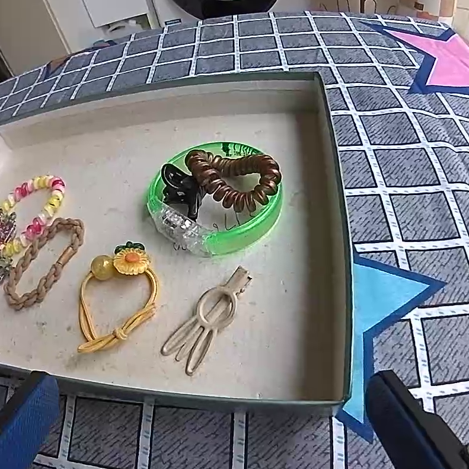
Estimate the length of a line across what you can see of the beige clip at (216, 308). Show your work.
Real span ≈ 5.3 cm
Endpoints: (176, 360), (246, 271)
Span in pixels = √((246 - 176)² + (360 - 271)²) = 113 px
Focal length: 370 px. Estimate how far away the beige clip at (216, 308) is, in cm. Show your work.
Distance from the camera = focal length · real span / span in pixels = 370 · 5.3 / 113 = 17.4 cm
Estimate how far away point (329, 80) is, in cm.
26.1
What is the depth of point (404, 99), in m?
0.233
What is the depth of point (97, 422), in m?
0.160
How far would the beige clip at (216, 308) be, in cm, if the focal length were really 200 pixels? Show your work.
Distance from the camera = focal length · real span / span in pixels = 200 · 5.3 / 113 = 9.4 cm
